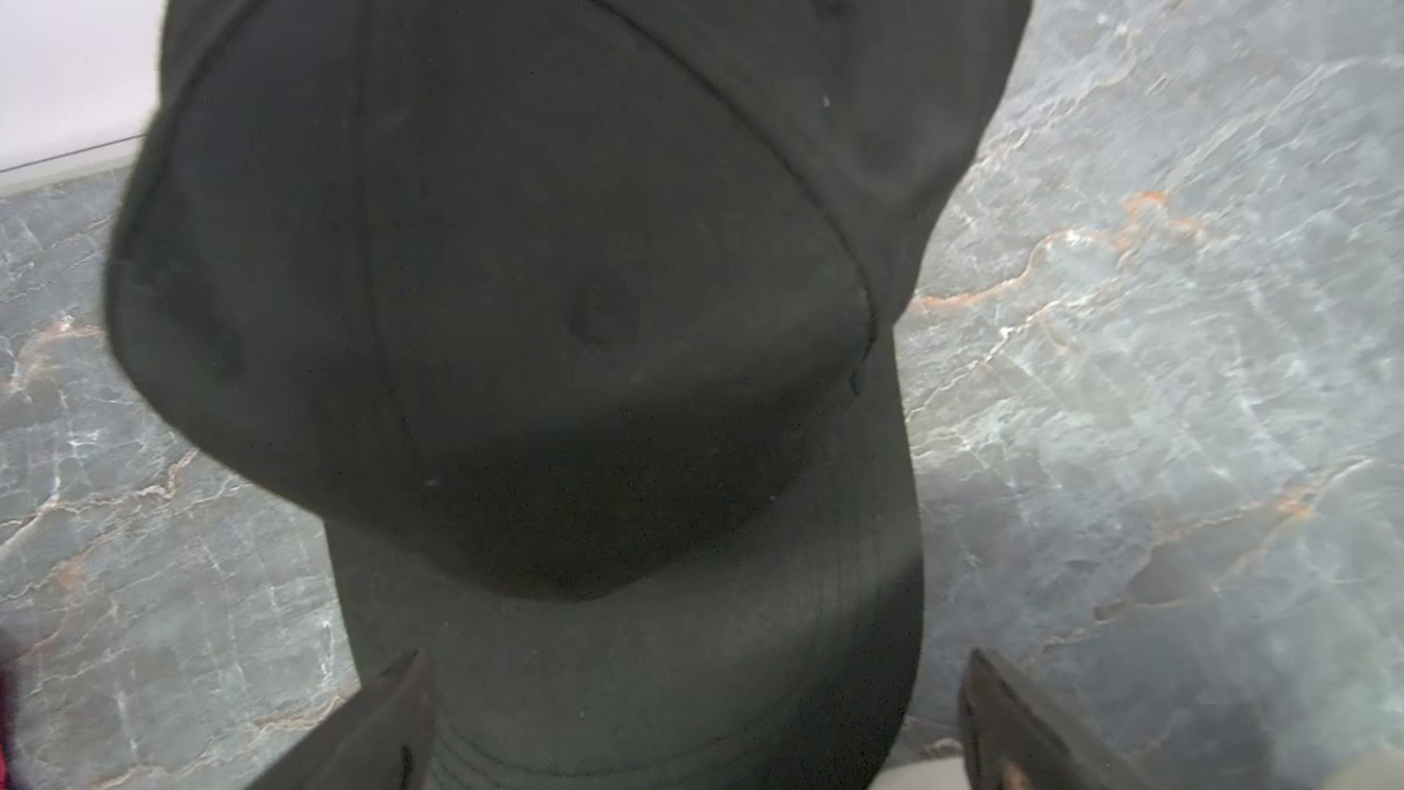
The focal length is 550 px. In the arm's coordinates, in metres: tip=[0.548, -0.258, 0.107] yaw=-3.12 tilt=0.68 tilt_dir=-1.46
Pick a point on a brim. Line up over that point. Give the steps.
Brim: at (670, 720)
Where the gripper would land: (698, 616)
Error right in the picture: about -0.008 m
Error up in the picture: about -0.025 m
Picture right, in the arm's axes = (cos(yaw), sin(yaw)) = (cos(-3.12), sin(-3.12)) = (-1.000, -0.022)
Picture up, in the arm's axes = (-sin(yaw), cos(yaw)) = (0.022, -1.000)
Move = error right * picture right + error up * picture up = -0.008 * (-1.000, -0.022) + (-0.025) * (0.022, -1.000) = (0.007, 0.025) m
New position = tip + move = (0.548, -0.258) + (0.007, 0.025) = (0.555, -0.233) m
Distance to move = sqrt(0.007^2 + 0.025^2) = 0.026 m
Lined up already (within 0.02 m)? 0.026 >= 0.02, so no
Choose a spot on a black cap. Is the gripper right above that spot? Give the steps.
Black cap: at (557, 157)
Where the gripper would land: (698, 616)
Error right in the picture: about -0.016 m
Error up in the picture: about 0.074 m
Picture right, in the arm's axes = (cos(yaw), sin(yaw)) = (cos(-3.12), sin(-3.12)) = (-1.000, -0.022)
Picture up, in the arm's axes = (-sin(yaw), cos(yaw)) = (0.022, -1.000)
Move = error right * picture right + error up * picture up = -0.016 * (-1.000, -0.022) + 0.074 * (0.022, -1.000) = (0.018, -0.074) m
New position = tip + move = (0.548, -0.258) + (0.018, -0.074) = (0.566, -0.332) m
Distance to move = sqrt(0.018^2 + (-0.074)^2) = 0.076 m
Lined up (within 0.02 m)? 0.076 >= 0.02, so no
